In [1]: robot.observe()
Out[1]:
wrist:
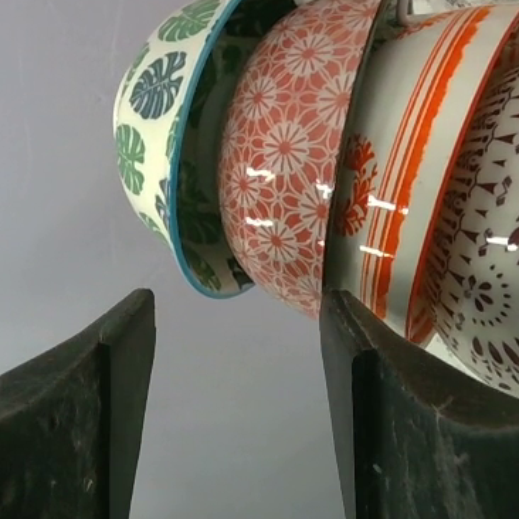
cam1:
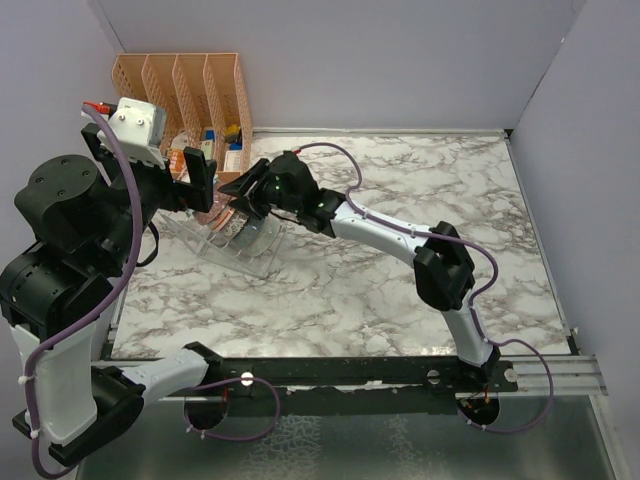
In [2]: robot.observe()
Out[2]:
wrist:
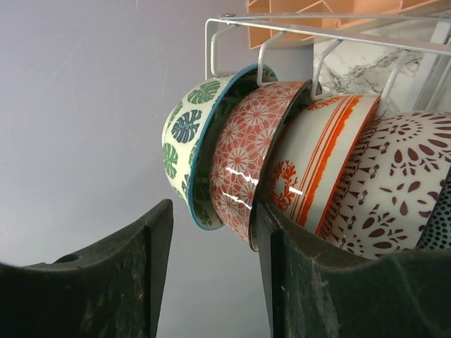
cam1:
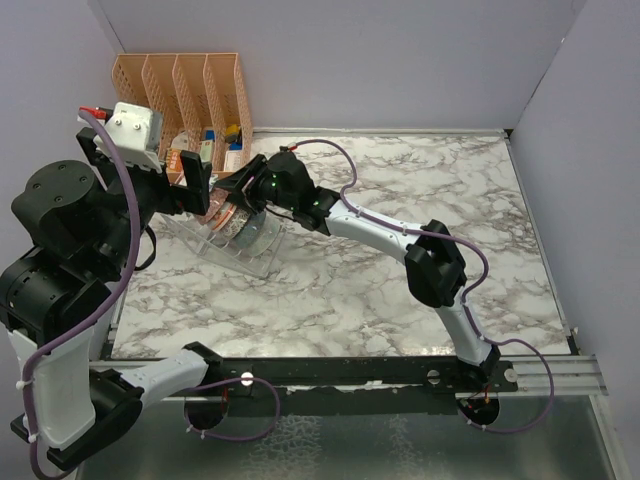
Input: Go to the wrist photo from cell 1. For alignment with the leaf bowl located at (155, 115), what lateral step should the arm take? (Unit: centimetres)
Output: Probably 2.4 cm left.
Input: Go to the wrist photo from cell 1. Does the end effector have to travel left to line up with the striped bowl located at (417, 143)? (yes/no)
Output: no
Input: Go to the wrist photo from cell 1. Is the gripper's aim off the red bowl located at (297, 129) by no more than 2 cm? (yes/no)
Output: no
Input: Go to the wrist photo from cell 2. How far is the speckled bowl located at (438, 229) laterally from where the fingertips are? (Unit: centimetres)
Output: My estimate is 8.9 cm right.
